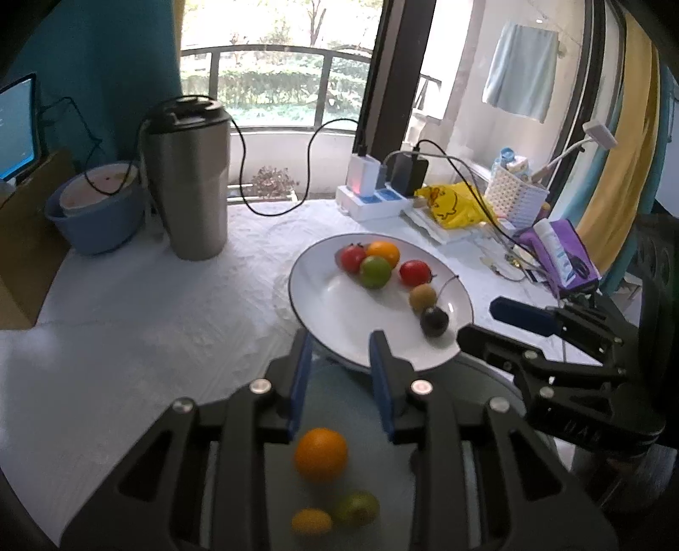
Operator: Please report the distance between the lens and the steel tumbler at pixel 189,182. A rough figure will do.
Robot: About 20 cm.
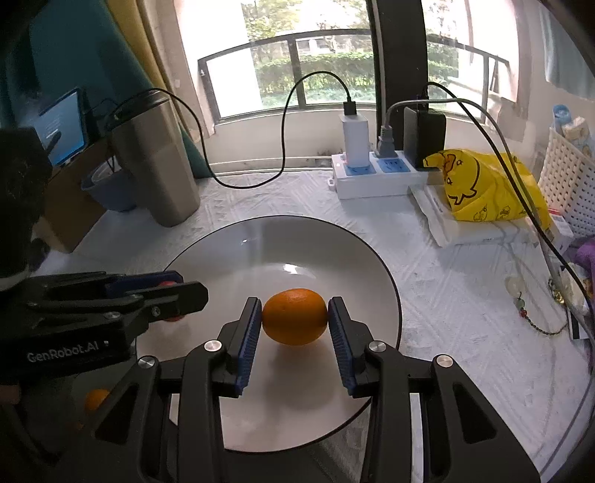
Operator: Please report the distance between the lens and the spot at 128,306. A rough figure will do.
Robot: About 8 cm.
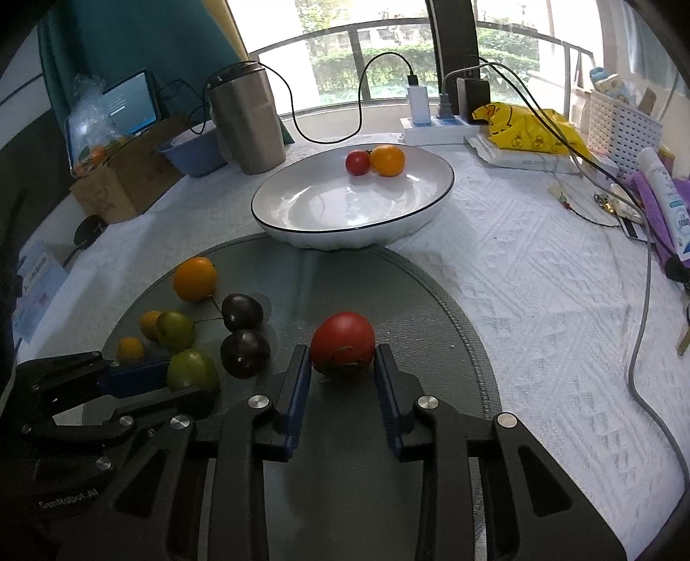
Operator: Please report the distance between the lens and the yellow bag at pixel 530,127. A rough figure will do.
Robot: About 20 cm.
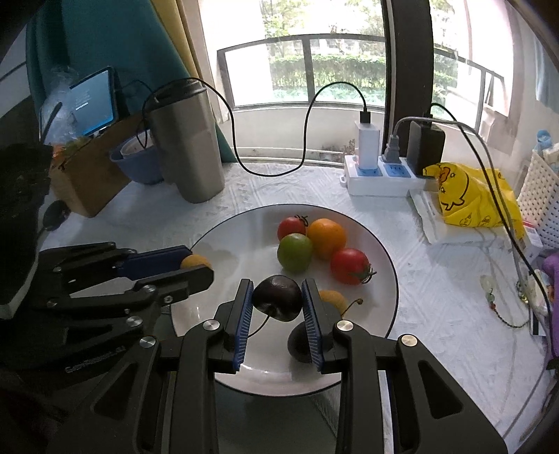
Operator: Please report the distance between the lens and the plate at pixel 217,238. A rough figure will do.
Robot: About 20 cm.
